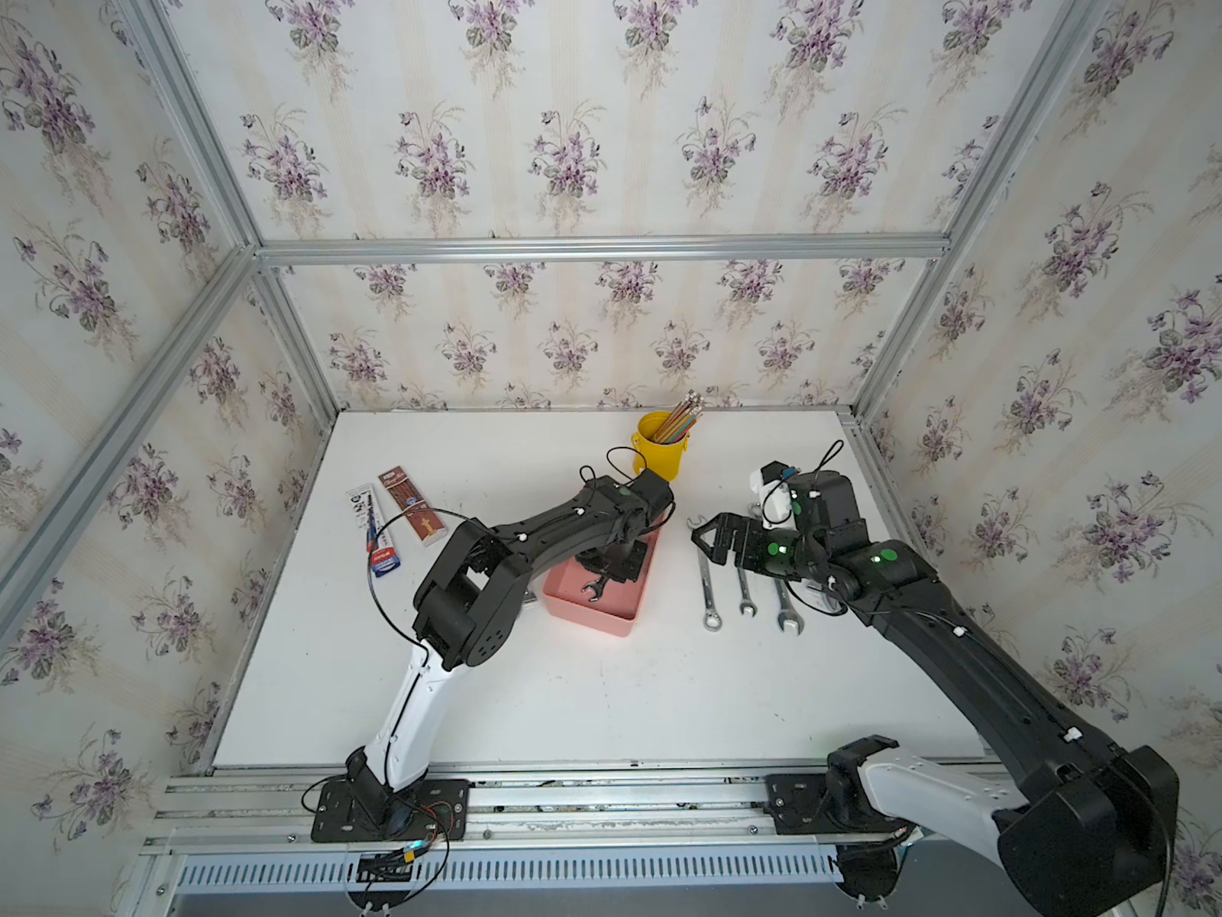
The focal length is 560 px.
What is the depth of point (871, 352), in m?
1.168
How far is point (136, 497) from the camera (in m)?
0.731
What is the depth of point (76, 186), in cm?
64.0
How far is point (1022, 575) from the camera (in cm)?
86.3
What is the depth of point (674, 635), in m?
0.918
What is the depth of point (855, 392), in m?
1.248
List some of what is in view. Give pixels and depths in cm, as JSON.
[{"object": "bundle of pencils", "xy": [686, 409], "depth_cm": 101.0}, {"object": "aluminium mounting rail", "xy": [194, 811], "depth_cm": 75.9}]
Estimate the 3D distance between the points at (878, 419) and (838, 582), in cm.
80.5
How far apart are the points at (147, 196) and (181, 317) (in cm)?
15.8
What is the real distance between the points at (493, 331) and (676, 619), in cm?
65.1
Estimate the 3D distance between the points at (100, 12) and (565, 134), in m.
0.585
